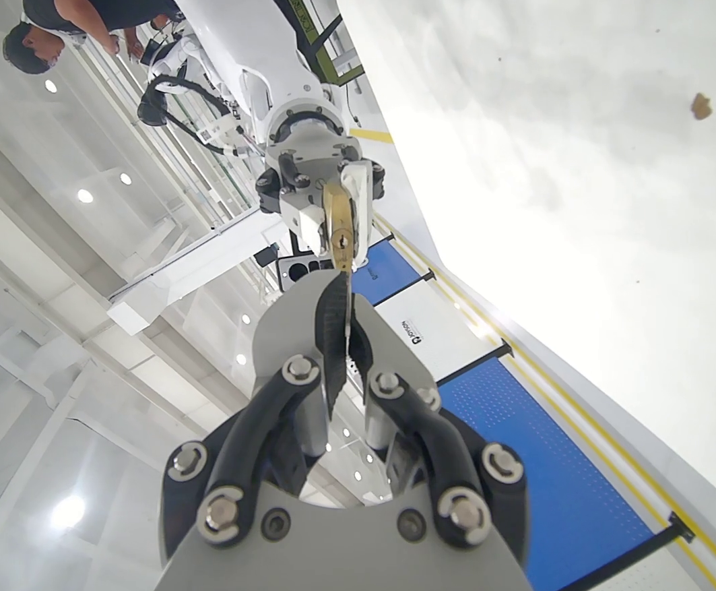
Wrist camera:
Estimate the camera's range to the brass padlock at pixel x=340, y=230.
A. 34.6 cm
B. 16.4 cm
B. 16.4 cm
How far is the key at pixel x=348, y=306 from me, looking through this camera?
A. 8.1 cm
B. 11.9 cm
B. 11.9 cm
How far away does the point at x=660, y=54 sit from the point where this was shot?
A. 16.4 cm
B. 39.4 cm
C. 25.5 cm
A. 16.4 cm
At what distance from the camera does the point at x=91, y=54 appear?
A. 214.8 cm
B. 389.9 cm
B. 389.9 cm
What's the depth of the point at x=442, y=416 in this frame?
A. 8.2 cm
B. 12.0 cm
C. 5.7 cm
A. 8.2 cm
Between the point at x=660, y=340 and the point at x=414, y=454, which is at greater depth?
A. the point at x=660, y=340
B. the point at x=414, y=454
A. the point at x=660, y=340
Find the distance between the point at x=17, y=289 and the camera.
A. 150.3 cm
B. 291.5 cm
B. 291.5 cm
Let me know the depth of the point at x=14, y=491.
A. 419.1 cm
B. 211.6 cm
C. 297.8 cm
B. 211.6 cm
